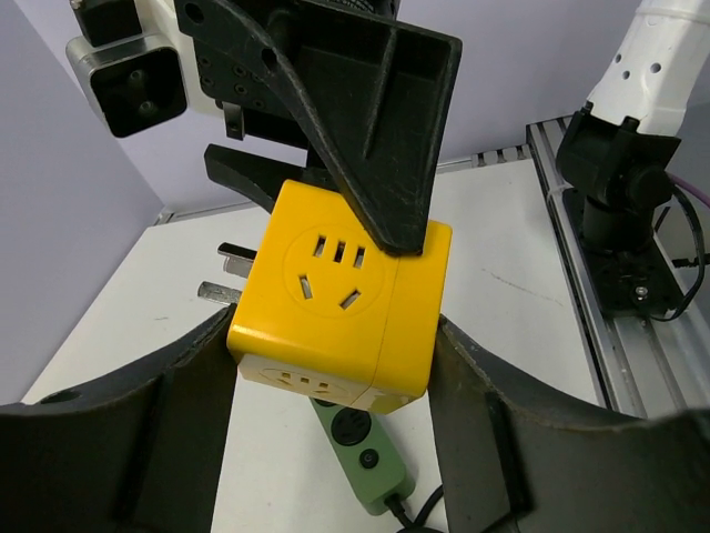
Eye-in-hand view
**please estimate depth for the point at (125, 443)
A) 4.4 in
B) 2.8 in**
B

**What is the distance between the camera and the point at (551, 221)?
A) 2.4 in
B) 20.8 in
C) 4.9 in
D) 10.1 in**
B

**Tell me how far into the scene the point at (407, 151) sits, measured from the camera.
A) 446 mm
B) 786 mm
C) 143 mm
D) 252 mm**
C

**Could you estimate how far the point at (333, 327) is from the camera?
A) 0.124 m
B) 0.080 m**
A

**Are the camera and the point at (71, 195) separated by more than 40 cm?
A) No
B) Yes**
B

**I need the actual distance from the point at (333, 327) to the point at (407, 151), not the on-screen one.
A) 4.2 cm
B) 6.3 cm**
B

